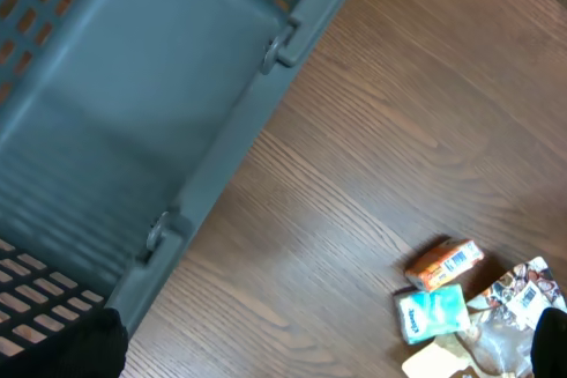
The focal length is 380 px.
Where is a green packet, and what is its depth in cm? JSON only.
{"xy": [432, 312], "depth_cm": 42.5}
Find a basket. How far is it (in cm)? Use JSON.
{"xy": [112, 87], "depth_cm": 40.7}
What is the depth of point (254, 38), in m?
0.425
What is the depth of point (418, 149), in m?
0.462
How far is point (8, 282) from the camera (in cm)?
31.8
